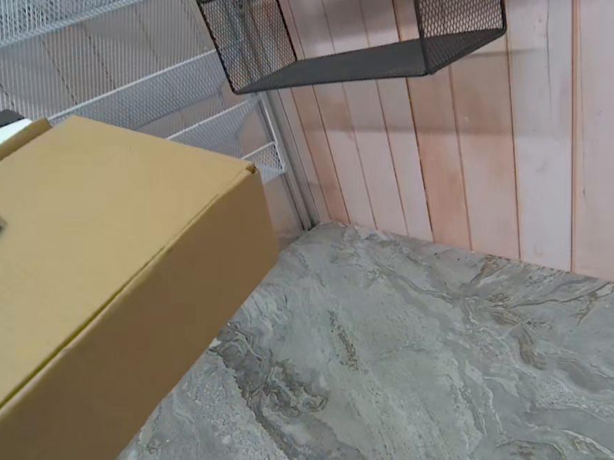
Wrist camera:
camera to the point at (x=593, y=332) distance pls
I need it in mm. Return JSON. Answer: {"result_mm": 427}
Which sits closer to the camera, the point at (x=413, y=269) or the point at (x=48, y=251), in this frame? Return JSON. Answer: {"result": "point at (x=48, y=251)"}
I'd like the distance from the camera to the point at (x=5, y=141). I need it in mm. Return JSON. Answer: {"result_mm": 284}
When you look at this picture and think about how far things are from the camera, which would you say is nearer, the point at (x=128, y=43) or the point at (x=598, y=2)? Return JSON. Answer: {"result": "point at (x=598, y=2)"}
